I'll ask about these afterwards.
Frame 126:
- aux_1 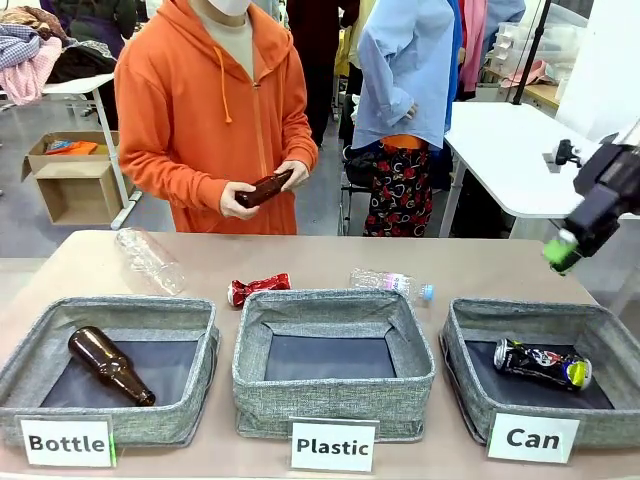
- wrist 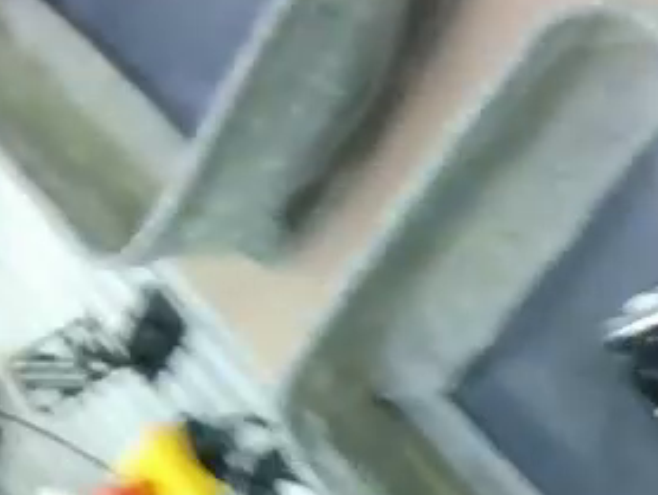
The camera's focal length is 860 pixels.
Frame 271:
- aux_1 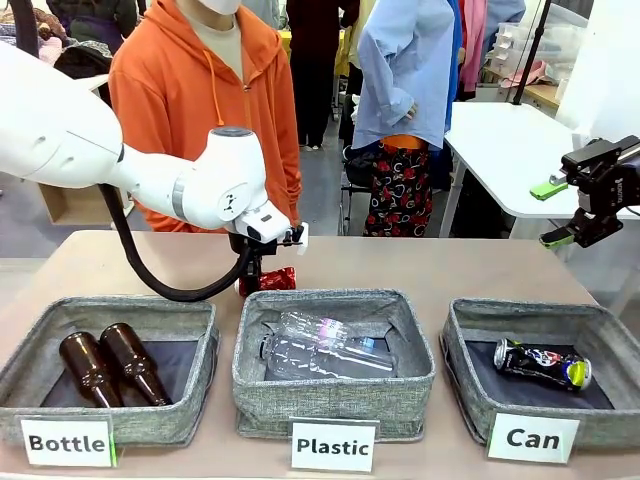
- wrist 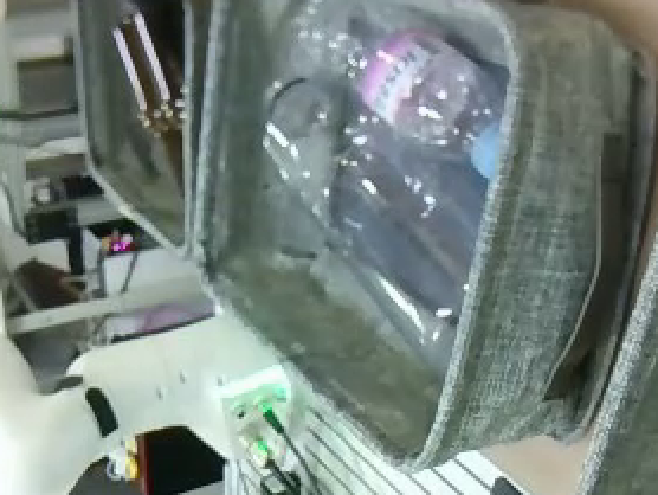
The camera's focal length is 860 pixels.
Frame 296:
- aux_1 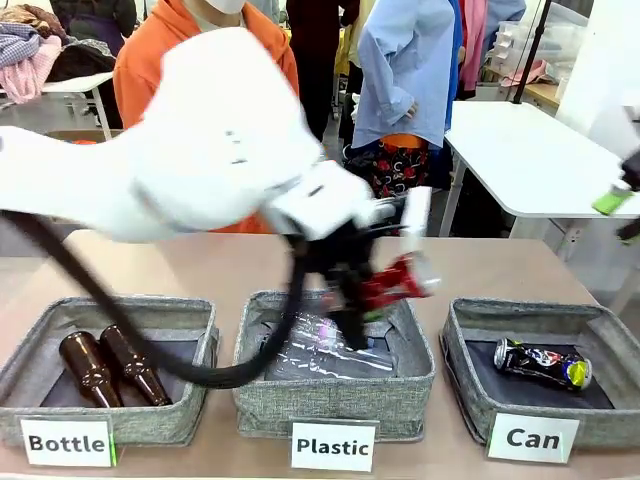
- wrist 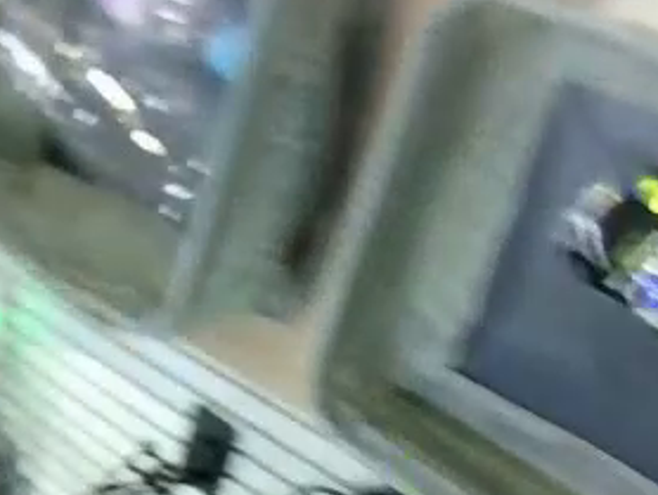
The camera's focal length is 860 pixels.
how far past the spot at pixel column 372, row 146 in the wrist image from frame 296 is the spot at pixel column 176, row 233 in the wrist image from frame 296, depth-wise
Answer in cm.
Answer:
7.2 cm
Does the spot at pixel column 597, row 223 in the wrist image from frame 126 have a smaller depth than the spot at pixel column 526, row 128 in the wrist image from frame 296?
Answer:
yes
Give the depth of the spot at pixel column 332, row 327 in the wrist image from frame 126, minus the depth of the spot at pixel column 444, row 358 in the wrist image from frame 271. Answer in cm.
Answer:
-16.7 cm
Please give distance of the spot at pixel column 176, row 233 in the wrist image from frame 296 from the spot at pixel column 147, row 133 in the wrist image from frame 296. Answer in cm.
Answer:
7.0 cm
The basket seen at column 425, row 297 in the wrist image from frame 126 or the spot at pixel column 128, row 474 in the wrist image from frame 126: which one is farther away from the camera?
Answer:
the spot at pixel column 128, row 474 in the wrist image from frame 126
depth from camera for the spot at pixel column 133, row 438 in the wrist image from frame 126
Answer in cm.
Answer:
75.3 cm
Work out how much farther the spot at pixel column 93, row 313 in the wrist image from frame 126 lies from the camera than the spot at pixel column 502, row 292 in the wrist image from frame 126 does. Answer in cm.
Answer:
39.0 cm
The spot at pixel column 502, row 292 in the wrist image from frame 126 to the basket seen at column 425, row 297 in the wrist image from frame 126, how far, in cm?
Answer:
3.6 cm
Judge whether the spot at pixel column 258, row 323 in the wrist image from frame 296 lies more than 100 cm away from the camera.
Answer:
no
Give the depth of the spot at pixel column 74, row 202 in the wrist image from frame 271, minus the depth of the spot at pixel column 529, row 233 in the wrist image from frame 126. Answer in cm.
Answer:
191.4 cm
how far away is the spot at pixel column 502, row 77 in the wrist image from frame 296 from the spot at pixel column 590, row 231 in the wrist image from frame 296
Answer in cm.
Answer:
9.6 cm
